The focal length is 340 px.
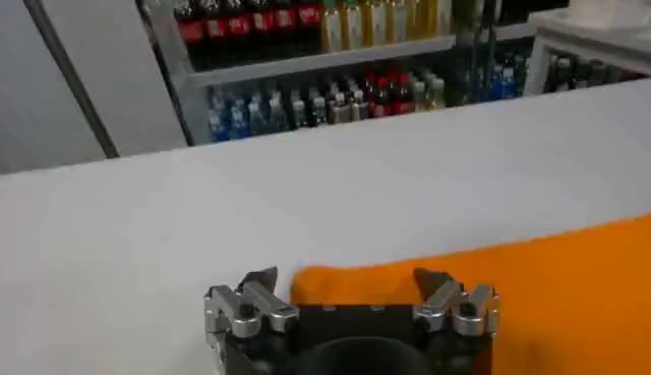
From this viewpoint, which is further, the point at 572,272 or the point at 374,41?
the point at 374,41

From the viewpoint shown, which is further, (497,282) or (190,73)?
(190,73)

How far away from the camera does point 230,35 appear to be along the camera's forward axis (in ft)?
3.358

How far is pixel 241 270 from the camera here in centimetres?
26.1

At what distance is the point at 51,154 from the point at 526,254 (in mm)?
2158

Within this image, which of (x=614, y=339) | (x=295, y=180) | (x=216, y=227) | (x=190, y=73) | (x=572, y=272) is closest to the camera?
(x=614, y=339)

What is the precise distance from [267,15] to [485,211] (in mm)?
961

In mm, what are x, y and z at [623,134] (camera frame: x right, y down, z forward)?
(322, -63, 362)

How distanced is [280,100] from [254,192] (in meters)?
0.896

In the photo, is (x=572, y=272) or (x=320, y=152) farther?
(x=320, y=152)

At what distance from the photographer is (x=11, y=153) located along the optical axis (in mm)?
1684

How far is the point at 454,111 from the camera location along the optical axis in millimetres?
455

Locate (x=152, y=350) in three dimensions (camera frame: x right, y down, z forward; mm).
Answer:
(-111, 101, 212)

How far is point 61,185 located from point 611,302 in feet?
1.793

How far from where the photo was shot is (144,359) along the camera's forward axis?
208mm

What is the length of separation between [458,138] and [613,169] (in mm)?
147

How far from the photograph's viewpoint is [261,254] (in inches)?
10.75

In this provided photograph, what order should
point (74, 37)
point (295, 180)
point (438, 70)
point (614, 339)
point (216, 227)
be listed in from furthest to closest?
point (74, 37) → point (438, 70) → point (295, 180) → point (216, 227) → point (614, 339)

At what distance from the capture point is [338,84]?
49.83 inches

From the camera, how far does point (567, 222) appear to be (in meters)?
0.263

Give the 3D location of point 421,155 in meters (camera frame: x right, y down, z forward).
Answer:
(0.106, -0.040, 0.374)

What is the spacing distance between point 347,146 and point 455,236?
0.186 meters

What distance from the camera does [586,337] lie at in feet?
0.615
